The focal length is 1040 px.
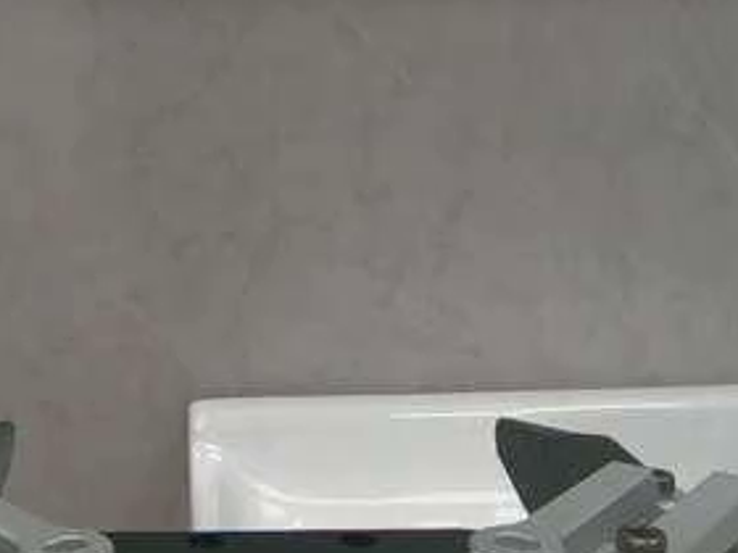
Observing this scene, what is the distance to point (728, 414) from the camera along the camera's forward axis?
25.63 inches

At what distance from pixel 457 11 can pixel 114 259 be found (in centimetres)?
23.6

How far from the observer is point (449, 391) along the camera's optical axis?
64.0 cm

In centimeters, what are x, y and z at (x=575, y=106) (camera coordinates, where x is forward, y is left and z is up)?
(60.0, -11.4, 9.6)

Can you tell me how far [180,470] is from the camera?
0.63 m

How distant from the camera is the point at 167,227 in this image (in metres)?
0.58

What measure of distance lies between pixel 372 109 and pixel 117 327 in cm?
19.4

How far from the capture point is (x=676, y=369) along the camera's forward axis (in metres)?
0.66

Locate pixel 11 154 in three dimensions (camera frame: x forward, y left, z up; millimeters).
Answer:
(554, 199, 68)

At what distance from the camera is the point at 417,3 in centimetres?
56.7

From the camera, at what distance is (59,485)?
0.62 metres

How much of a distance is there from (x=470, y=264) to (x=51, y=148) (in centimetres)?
25.0

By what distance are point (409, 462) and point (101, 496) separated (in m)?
0.19

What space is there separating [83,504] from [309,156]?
0.836ft

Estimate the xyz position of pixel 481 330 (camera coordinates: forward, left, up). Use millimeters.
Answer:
(632, -64, -31)

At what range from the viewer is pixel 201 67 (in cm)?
55.8

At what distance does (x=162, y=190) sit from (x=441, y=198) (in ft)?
0.52

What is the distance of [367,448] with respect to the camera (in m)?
0.61
